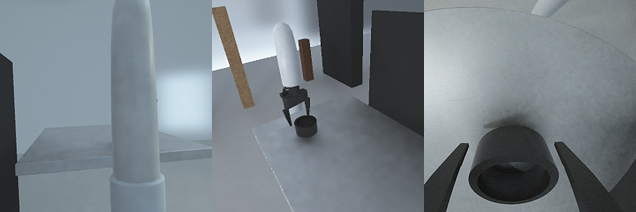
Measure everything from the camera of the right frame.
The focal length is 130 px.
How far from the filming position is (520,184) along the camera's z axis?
151mm

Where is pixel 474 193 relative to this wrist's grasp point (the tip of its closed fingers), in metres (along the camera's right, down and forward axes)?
(-0.080, 0.126, 0.065)

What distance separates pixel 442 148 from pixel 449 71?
10.5 cm

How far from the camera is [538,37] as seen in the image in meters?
0.111

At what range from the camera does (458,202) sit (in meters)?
0.188

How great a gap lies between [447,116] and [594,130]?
0.640 feet

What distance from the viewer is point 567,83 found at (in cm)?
13.3

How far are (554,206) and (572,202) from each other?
0.167 ft

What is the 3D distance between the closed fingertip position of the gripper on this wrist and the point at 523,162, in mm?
66

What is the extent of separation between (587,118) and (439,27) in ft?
0.668

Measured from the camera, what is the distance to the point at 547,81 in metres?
0.129

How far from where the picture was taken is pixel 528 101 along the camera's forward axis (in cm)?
13.2

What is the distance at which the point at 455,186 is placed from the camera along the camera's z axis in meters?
0.166

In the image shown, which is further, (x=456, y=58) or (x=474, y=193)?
(x=474, y=193)

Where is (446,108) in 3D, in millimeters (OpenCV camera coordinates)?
(-92, 3, 118)

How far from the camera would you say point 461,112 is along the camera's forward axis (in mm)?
123

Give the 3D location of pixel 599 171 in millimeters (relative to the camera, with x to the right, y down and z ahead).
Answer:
(149, 133, 213)

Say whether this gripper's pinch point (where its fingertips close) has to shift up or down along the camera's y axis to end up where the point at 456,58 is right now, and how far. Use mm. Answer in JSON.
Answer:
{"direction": "up", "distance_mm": 84}

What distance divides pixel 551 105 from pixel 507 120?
5.1cm

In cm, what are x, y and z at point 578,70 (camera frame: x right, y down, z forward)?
(5.5, -3.8, 13.1)

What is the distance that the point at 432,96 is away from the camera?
0.362ft

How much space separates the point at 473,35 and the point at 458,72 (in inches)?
1.57
